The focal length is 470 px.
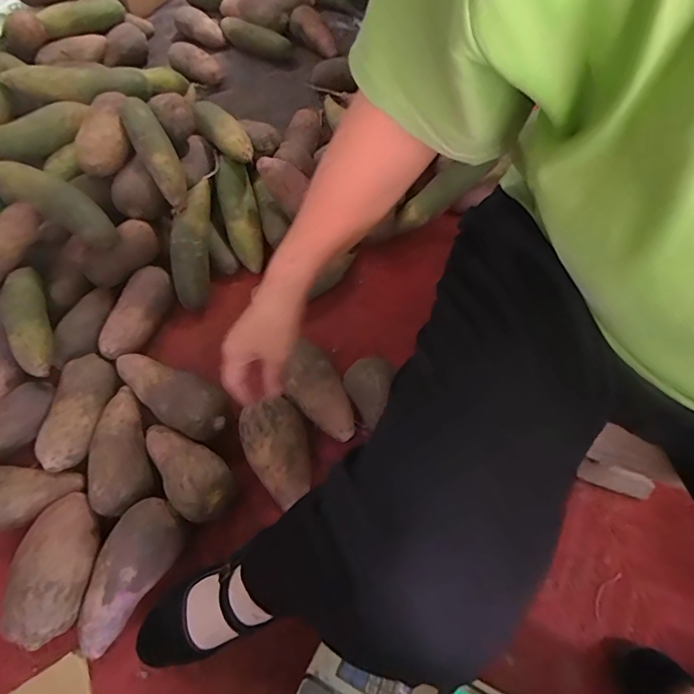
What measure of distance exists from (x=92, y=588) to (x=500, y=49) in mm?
643

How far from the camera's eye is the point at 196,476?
0.567 metres

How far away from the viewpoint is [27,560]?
21.10 inches

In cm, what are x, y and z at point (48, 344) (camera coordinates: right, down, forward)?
(-42.1, -0.4, 65.7)

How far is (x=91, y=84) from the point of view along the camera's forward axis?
76.9 centimetres

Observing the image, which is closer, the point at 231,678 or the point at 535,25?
the point at 535,25

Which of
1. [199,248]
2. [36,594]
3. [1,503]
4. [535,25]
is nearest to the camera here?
[535,25]

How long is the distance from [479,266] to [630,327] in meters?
0.133

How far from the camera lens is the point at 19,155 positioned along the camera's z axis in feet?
2.392

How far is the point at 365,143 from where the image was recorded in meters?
0.354

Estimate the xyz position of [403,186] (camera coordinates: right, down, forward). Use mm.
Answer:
(47, -134, 390)

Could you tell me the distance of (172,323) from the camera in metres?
0.749

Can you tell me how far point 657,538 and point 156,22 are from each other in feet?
4.904

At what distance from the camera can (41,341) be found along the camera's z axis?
2.138 feet

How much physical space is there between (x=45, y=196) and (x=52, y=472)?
388mm

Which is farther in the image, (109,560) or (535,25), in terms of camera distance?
(109,560)

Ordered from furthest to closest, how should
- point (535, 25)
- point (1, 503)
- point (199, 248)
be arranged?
point (199, 248)
point (1, 503)
point (535, 25)

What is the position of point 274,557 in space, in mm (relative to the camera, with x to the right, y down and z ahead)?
(-63, 183, 404)

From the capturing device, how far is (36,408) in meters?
0.656

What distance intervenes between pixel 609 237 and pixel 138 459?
58.6 centimetres

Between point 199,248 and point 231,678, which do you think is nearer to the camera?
point 231,678

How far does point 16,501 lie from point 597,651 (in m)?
0.725

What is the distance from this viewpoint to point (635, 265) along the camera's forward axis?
225 millimetres
